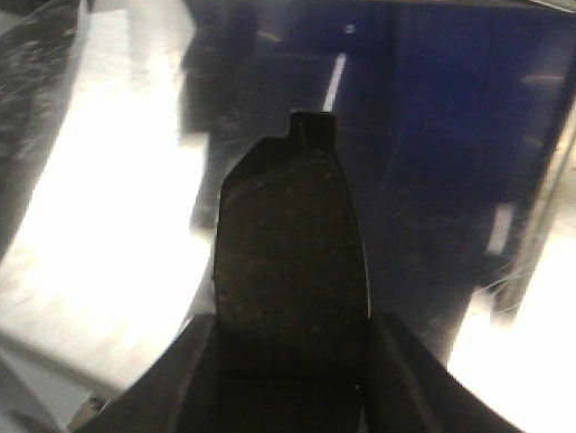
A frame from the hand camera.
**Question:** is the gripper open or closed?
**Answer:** it's hard to be sure, but its fingers are apart with the dark object between them, so it isn't fully closed.

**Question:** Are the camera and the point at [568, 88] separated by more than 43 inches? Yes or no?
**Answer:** No

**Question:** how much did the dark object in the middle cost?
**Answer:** i can't tell its price from the photo.

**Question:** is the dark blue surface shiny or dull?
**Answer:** it's shiny, with bright reflections on it.

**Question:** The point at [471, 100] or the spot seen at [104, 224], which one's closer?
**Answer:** spot seen at [104, 224]

